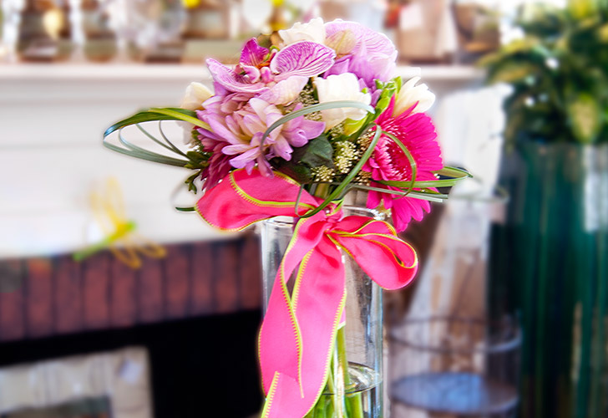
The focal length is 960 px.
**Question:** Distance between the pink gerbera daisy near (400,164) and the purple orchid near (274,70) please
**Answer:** 120 millimetres.

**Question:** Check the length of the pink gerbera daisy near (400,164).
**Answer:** 92 millimetres.

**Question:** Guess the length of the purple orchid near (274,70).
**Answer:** 88 millimetres.

